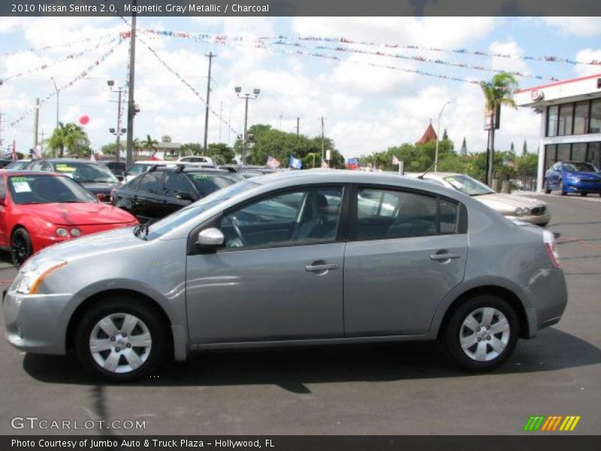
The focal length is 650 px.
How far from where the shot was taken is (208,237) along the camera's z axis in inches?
186

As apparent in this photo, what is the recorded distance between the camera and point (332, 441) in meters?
3.89

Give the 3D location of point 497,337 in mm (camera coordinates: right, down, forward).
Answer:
(1588, 899, 5195)

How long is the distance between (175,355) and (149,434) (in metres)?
0.90

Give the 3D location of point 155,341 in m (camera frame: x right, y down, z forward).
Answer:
(-1.07, 0.86, 4.75)

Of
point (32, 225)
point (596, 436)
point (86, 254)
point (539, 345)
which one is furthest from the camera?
point (32, 225)

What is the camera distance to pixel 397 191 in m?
5.25

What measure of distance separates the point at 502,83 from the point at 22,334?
35.7m

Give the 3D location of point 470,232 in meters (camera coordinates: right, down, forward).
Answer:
(1.38, 0.06, 5.21)

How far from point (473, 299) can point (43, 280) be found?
3294 millimetres

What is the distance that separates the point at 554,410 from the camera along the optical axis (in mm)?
4477

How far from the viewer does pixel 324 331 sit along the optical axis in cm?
493

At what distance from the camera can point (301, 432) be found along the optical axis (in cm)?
401

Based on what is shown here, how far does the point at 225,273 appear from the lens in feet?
15.6

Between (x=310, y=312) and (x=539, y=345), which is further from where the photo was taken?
(x=539, y=345)

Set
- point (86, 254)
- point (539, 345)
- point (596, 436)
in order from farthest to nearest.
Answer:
point (539, 345) > point (86, 254) > point (596, 436)

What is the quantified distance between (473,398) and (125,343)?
2568 mm

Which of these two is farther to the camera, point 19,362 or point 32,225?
point 32,225

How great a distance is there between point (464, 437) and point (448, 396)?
2.35 ft

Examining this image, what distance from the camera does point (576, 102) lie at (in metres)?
37.6

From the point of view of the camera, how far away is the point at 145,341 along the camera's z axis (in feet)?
15.6

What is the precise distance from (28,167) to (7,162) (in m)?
20.8

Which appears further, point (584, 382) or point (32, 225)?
point (32, 225)
